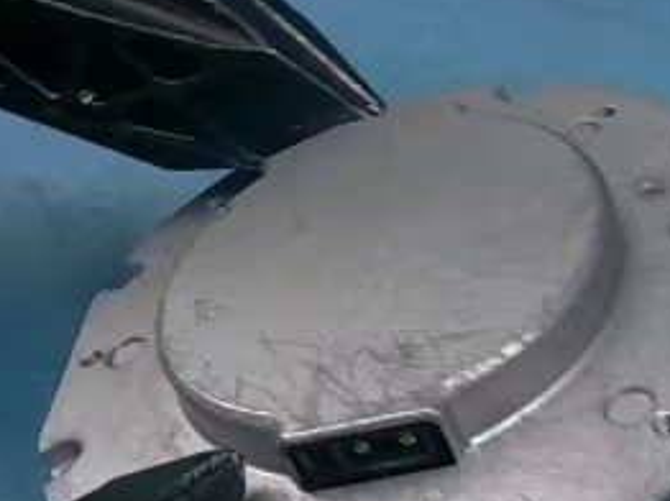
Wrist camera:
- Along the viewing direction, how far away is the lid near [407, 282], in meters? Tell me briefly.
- The lid near [407, 282] has a depth from the camera of 0.115 meters.
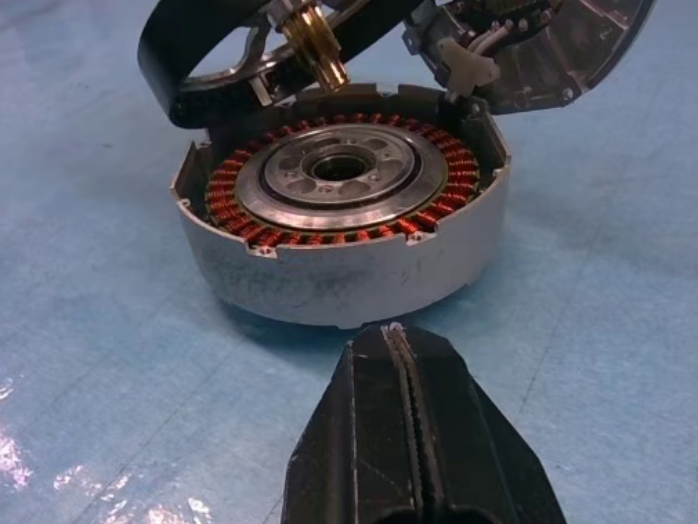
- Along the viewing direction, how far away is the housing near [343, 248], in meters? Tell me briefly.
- The housing near [343, 248] has a depth from the camera of 0.125 meters.
